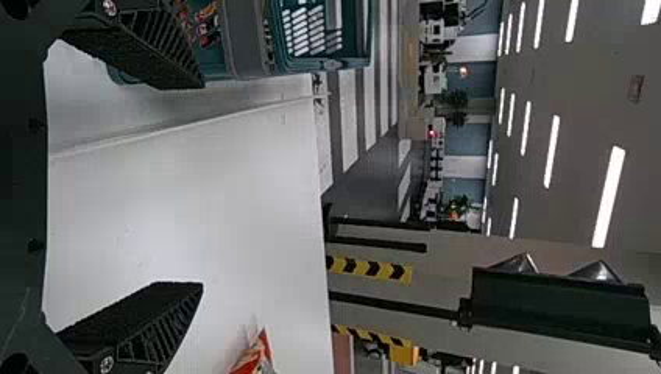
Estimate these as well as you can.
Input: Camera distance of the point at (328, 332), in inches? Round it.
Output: 35 inches
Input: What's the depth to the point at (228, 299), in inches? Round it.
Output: 19 inches
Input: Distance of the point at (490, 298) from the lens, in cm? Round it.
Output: 168 centimetres
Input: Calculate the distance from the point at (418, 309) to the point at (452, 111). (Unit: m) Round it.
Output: 13.93 metres
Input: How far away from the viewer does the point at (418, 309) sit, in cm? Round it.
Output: 174 centimetres
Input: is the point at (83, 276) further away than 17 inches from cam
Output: nope
